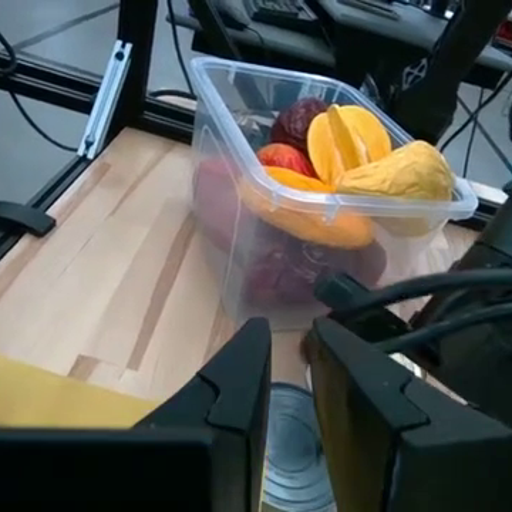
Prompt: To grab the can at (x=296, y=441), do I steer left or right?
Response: Right

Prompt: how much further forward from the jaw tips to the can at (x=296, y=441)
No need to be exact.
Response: 0.14 meters

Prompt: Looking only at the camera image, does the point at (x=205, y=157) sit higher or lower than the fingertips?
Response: Higher

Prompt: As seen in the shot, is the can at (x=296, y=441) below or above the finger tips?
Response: Below

